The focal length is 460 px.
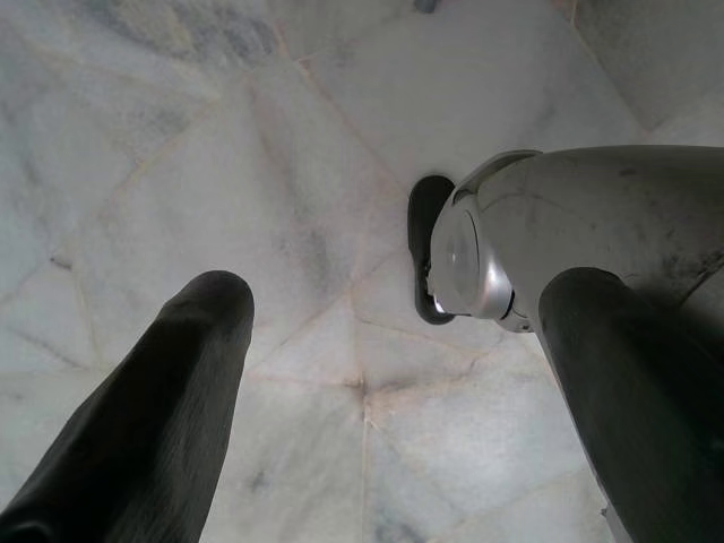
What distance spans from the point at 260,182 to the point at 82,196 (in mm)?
244

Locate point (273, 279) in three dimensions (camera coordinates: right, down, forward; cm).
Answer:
(-12.5, 1.5, 61.9)

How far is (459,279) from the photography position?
28.7cm

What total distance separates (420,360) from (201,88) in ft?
1.487

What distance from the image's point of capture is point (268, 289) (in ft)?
2.040

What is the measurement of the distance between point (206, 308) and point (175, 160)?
1.897 feet

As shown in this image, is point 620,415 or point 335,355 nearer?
point 620,415

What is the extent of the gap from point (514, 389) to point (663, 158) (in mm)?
547

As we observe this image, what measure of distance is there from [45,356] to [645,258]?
756 millimetres

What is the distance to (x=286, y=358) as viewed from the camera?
0.638 metres

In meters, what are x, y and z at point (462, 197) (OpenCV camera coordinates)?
(0.056, -0.042, 0.268)

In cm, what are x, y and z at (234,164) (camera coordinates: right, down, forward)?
(-17.0, -13.5, 59.5)

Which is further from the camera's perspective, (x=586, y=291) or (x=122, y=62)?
(x=122, y=62)

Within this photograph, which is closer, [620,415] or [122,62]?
[620,415]

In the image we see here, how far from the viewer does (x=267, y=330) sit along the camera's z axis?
0.633 metres

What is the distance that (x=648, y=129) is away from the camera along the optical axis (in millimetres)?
577

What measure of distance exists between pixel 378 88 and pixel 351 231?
18.1 cm

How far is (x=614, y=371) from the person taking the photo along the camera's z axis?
0.241 feet

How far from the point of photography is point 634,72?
56.6cm

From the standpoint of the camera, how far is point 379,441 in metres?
0.649

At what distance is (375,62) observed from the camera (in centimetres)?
56.7
